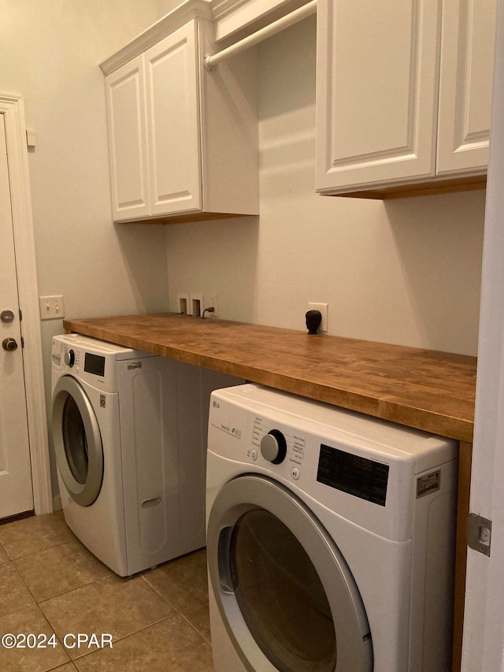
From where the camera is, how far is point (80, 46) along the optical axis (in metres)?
2.65

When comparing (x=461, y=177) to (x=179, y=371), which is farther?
(x=179, y=371)

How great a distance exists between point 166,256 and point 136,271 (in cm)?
22

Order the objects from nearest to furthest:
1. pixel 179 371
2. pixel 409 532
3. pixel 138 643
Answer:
1. pixel 409 532
2. pixel 138 643
3. pixel 179 371

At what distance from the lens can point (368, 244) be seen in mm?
1934

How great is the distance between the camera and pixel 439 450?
995 mm

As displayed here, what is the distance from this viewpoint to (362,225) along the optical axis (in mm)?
1943

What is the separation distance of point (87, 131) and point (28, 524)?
80.0 inches

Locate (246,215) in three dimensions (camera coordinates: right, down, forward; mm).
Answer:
(-28, -562, 2416)

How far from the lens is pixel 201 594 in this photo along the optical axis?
2.03 m

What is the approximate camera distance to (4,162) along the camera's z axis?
245 cm

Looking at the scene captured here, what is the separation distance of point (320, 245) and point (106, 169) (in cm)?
138

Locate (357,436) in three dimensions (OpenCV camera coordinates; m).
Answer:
(0.22, 0.21, 1.06)

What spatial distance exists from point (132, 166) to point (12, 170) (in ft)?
1.85

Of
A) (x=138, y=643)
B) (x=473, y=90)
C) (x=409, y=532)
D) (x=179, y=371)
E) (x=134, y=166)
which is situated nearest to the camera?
(x=409, y=532)

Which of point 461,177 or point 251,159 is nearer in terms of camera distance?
point 461,177

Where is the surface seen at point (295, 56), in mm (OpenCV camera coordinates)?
(180, -1151, 2135)

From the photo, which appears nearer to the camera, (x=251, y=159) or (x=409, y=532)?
(x=409, y=532)

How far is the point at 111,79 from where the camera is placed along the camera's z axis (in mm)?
2676

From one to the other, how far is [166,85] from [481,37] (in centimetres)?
149

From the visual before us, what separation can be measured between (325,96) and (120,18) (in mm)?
1762

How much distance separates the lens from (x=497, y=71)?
0.59 metres

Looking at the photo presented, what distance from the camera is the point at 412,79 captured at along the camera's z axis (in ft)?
4.48
